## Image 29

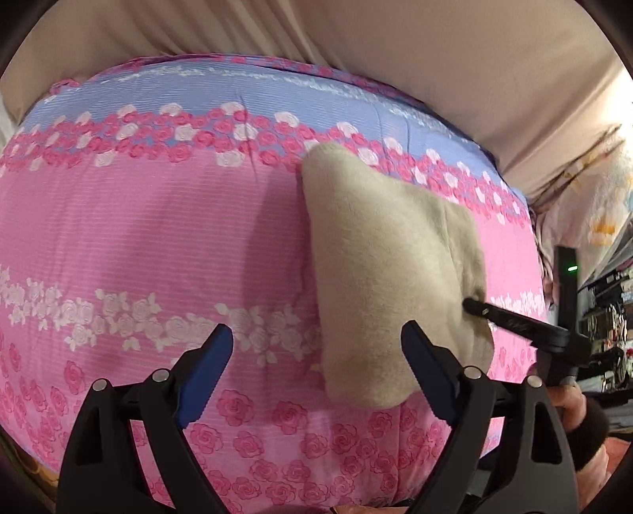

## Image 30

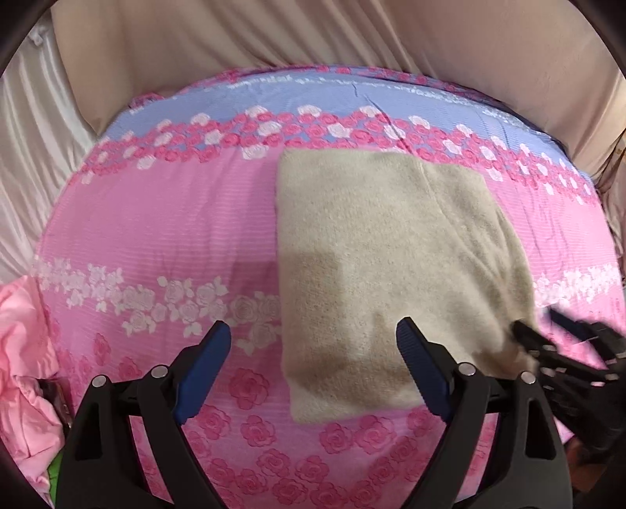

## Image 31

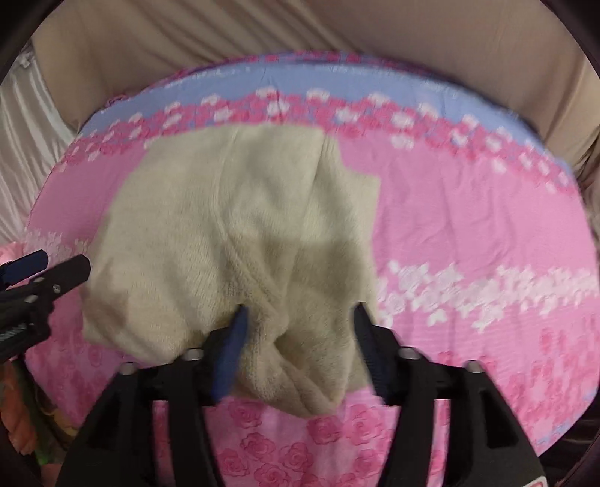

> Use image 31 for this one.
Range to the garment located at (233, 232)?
6 inches
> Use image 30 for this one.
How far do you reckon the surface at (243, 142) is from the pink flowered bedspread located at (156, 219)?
7 inches
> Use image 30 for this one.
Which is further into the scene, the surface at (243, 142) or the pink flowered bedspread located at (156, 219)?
the surface at (243, 142)
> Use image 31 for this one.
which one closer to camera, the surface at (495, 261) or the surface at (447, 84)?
the surface at (495, 261)
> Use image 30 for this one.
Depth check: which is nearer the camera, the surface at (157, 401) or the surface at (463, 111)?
the surface at (157, 401)
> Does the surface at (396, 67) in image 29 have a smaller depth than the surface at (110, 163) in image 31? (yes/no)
no
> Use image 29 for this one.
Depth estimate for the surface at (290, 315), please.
10 inches
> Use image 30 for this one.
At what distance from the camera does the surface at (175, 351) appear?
8 inches
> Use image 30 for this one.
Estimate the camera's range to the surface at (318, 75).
17 inches
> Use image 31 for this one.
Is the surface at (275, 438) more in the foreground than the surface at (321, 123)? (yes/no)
yes
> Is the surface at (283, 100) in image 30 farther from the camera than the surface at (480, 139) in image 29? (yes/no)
no
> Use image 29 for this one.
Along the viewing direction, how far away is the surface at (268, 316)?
9 inches
